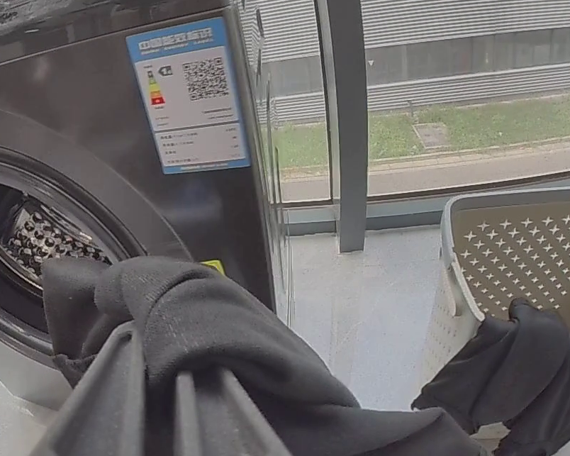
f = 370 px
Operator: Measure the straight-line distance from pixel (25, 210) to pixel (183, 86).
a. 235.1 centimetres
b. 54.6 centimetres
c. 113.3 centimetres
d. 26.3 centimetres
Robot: b
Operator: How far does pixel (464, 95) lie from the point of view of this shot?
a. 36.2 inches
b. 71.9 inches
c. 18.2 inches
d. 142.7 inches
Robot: a
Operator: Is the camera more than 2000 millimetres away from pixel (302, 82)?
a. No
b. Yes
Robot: a
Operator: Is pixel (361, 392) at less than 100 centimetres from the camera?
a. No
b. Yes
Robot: b
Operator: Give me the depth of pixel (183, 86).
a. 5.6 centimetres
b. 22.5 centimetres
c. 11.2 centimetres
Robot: b
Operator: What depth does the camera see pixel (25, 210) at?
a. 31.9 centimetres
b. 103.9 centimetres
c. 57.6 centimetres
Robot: c
